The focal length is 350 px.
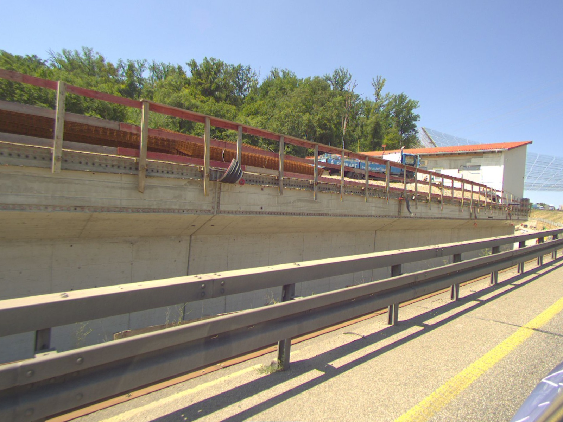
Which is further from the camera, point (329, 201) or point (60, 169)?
point (329, 201)

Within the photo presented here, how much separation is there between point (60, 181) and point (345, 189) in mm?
9380

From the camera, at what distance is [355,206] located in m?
13.6

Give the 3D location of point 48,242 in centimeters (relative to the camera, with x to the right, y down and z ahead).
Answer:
(-511, 67, 754)

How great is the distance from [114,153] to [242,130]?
338cm

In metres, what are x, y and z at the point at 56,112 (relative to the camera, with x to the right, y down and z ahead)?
(-4.23, -1.79, 6.44)

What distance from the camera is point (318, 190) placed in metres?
12.1

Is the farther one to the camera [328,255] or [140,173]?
[328,255]

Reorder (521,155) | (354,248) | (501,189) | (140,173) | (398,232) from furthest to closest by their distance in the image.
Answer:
(521,155) > (501,189) > (398,232) > (354,248) > (140,173)

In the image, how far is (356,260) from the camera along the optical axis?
51.8 ft

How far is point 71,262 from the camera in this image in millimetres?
7862

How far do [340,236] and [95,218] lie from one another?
998cm

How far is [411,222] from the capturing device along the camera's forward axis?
711 inches

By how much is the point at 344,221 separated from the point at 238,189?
5568 millimetres

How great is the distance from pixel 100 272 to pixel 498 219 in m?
29.1

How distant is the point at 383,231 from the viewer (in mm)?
17324

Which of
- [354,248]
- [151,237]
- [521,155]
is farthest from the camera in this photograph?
[521,155]

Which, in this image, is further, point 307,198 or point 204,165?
point 307,198

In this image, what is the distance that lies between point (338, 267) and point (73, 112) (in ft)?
36.8

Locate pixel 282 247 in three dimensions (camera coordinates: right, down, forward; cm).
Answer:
(3, 124, 1252)

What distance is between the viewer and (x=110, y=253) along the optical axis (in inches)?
333

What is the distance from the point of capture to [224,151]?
10.2 metres

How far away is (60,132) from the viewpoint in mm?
6428
